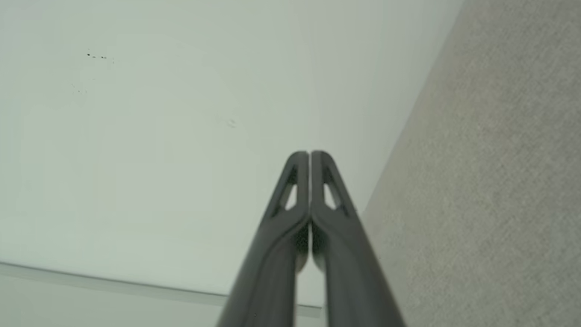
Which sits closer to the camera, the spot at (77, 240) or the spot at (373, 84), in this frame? The spot at (373, 84)
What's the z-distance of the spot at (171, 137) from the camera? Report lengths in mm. 735 millimeters
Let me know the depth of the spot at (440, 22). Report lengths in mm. 546 millimeters
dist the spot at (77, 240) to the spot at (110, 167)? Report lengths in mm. 232 millimeters
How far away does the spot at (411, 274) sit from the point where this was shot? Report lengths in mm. 333 millimeters
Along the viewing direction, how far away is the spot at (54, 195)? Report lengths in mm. 789 millimeters
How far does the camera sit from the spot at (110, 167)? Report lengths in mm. 780 millimeters
